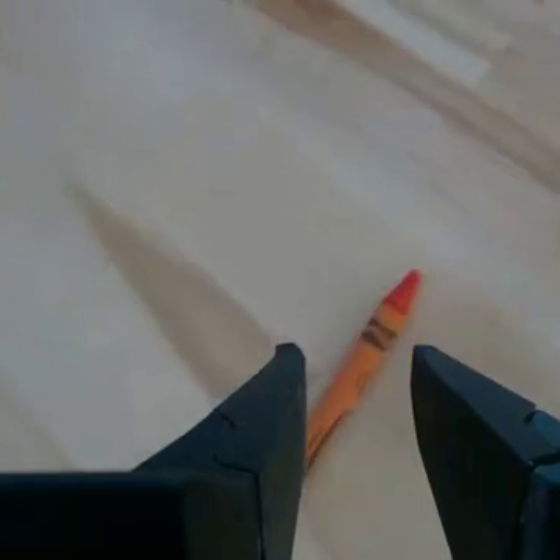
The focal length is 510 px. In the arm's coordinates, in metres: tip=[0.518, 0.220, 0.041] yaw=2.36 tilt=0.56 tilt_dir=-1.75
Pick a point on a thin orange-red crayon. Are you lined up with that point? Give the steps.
Thin orange-red crayon: pixel (389, 319)
Going straight down, the gripper lands at: (399, 356)
Offset right in the image ≈ -0.003 m
Offset up in the image ≈ 0.011 m
Image right, in the arm's axes = (cos(yaw), sin(yaw)) = (cos(2.36), sin(2.36)) = (-0.710, 0.704)
Image up, in the arm's axes = (-sin(yaw), cos(yaw)) = (-0.704, -0.710)
Move = offset right × image right + offset up × image up = -0.003 × (-0.710, 0.704) + 0.011 × (-0.704, -0.710) = (-0.006, -0.010) m
Goal = tip + move = (0.518, 0.220) + (-0.006, -0.010) = (0.512, 0.210) m
Length of the move = √((-0.006)² + (-0.010)²) = 0.012 m
Lined up (within 0.02 m)? 0.012 < 0.02, so yes
